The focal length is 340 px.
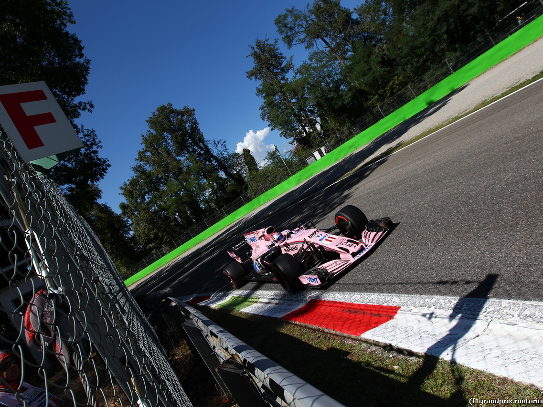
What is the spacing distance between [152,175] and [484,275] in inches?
1478

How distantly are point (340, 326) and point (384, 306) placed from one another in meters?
0.50

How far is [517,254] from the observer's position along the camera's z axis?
311 cm

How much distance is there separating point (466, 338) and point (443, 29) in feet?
105

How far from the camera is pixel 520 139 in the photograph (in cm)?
548

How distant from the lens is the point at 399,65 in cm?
3105

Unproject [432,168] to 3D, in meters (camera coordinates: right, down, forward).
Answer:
(3.31, -0.73, 6.85)

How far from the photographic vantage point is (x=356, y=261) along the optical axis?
478cm

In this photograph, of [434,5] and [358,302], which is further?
[434,5]

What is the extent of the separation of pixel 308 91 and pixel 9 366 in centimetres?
3344

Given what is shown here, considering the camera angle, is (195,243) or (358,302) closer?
(358,302)

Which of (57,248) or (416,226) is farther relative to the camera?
(416,226)

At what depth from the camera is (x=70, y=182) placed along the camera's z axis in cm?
1232

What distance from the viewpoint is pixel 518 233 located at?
3.40 meters

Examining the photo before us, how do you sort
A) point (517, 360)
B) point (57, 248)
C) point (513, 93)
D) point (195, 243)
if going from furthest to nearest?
point (195, 243) > point (513, 93) > point (517, 360) > point (57, 248)

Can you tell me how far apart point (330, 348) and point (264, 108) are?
36.1 meters

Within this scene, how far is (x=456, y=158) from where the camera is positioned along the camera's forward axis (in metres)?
6.40

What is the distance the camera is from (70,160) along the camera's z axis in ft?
40.5

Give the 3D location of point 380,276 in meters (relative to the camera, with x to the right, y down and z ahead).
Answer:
(1.36, 0.91, 4.17)

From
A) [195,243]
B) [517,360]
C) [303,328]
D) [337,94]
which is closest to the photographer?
[517,360]

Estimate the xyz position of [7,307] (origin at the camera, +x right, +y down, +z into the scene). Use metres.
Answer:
(-6.00, 2.37, 7.78)

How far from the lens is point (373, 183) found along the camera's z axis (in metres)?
8.59

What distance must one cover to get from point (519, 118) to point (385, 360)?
6.17 meters
